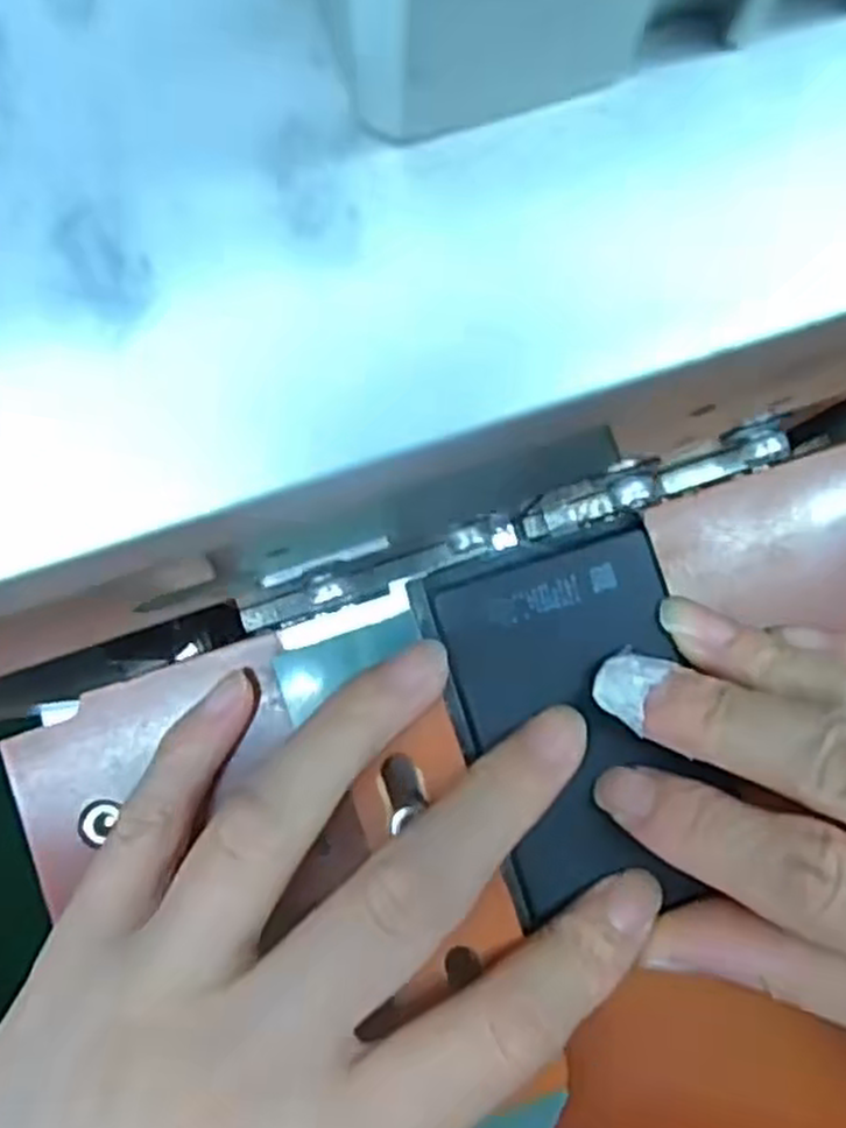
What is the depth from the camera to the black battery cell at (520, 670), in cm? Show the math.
Edge pixels: (548, 548), (667, 908)
Real span across the line of sight ≈ 7.7 cm
Apparent span = √((667 - 548)² + (908 - 548)²) = 379 px
Focal length ≈ 910 px
Distance = focal length · real span / apparent span = 910 · 7.7 / 379 = 18.5 cm
